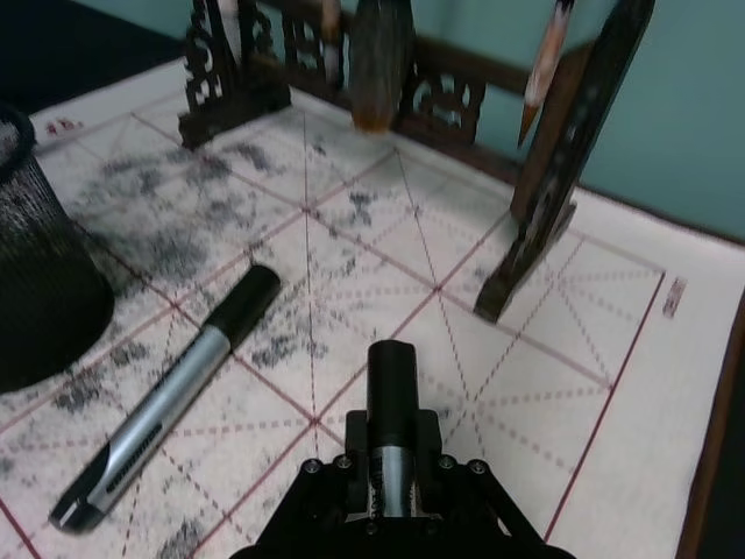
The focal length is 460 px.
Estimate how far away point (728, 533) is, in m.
0.172
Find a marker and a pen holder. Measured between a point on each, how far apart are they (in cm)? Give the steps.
Marker: pixel (105, 480), depth ≈ 16.7 cm
Pen holder: pixel (55, 296), depth ≈ 19.6 cm
Gap across the image ≈ 7.7 cm
Depth gap = 19.6 − 16.7 = 2.9 cm
Straight-line distance = √(gap across the image² + depth gap²) = √(7.7² + 2.9²) = 8.2 cm
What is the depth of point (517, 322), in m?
0.241
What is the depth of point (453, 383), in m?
0.215
